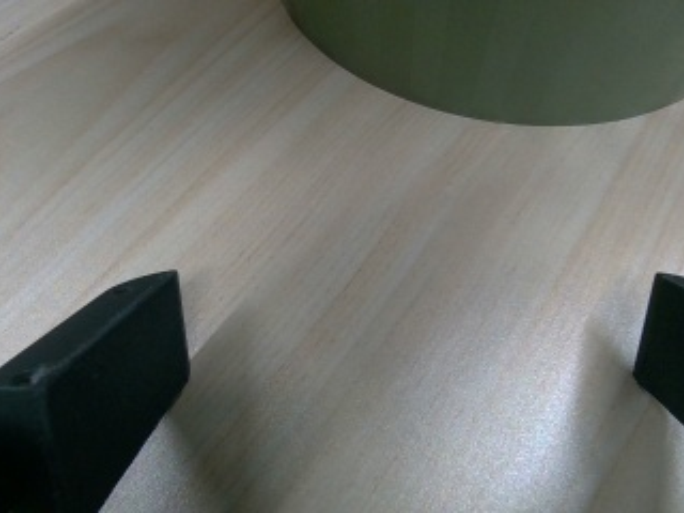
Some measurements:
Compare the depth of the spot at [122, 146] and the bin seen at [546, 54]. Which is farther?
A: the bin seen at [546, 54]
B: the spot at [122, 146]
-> B: the spot at [122, 146]
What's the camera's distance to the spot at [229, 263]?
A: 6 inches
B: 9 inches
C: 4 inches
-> C: 4 inches
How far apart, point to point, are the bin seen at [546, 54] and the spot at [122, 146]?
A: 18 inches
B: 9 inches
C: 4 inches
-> C: 4 inches
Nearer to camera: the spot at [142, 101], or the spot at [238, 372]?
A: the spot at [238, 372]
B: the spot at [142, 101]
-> A: the spot at [238, 372]
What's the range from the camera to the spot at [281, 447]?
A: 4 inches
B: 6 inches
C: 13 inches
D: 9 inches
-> A: 4 inches
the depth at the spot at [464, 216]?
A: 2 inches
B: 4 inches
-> B: 4 inches
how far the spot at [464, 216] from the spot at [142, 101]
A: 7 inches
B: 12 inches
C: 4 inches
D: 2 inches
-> C: 4 inches
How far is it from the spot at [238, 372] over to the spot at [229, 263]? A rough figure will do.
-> 1 inch
